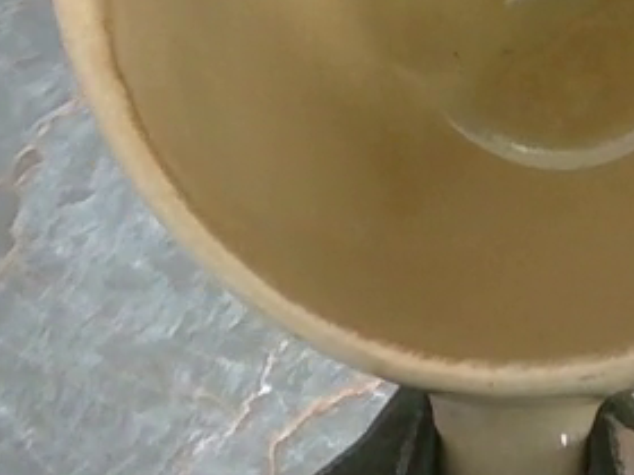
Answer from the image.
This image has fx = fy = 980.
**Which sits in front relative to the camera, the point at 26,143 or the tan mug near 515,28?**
tan mug near 515,28

